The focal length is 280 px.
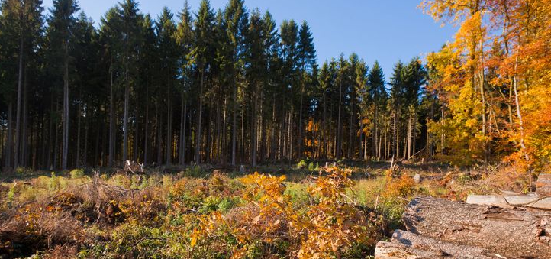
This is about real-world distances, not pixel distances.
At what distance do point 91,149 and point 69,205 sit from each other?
30.8 m

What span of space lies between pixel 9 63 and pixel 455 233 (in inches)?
1109

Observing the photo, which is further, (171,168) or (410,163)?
(410,163)

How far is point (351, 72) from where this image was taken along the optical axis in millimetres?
35995

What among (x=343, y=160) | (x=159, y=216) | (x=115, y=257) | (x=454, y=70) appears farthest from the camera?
(x=343, y=160)

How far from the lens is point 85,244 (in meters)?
4.65

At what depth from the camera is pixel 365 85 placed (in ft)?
117

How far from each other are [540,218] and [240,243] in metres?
4.47

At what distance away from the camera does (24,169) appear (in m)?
17.1

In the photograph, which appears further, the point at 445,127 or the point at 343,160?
the point at 343,160

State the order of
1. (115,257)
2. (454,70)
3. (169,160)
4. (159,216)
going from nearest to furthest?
1. (115,257)
2. (159,216)
3. (454,70)
4. (169,160)

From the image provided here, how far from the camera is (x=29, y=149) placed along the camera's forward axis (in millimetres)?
31271

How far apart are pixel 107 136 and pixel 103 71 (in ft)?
31.6

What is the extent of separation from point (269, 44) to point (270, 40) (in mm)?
472

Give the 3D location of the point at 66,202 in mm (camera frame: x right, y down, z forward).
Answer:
(-5236, 1811, 6888)

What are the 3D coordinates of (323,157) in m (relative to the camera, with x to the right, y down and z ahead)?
(6.15, 3.54, 35.77)

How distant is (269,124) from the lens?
3596 cm

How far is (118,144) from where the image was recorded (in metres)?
33.9

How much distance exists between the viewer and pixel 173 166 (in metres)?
20.5

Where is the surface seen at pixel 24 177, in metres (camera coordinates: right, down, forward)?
(-12.72, 2.43, 13.92)

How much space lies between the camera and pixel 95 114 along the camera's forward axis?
1164 inches

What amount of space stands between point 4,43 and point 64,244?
2376 centimetres

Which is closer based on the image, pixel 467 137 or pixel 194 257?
pixel 194 257
